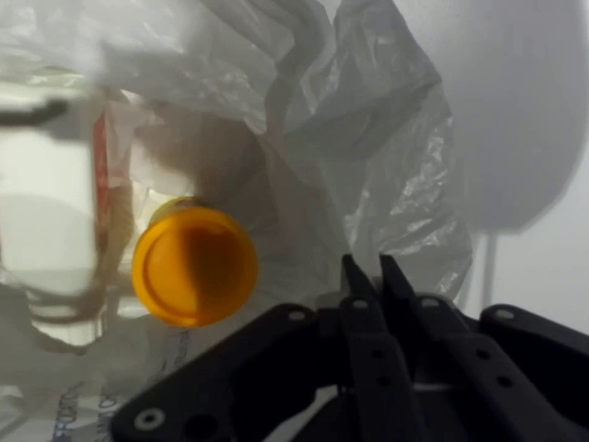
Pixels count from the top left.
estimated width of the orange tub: 51 mm
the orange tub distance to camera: 183 mm
